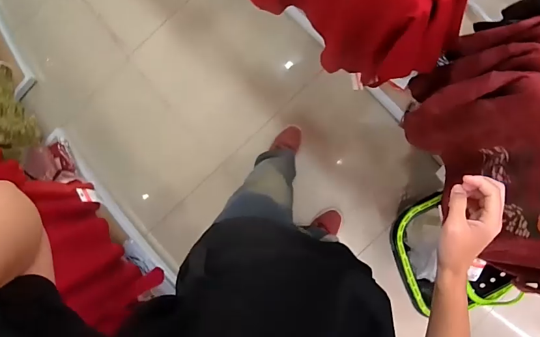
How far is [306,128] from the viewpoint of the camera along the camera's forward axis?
158.5 cm

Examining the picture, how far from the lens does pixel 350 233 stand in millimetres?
1473

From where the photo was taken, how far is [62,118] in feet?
5.455

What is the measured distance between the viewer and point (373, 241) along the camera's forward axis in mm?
1425

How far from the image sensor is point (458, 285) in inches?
17.97

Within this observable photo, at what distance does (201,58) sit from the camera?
1573 millimetres

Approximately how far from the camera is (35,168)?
1.442 metres

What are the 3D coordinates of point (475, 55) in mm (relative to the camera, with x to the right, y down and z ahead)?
(352, -182, 605)

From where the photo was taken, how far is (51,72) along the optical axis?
67.64 inches

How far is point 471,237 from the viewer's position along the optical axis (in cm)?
43.4

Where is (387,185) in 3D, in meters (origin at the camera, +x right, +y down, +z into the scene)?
(0.444, 0.073, 1.494)
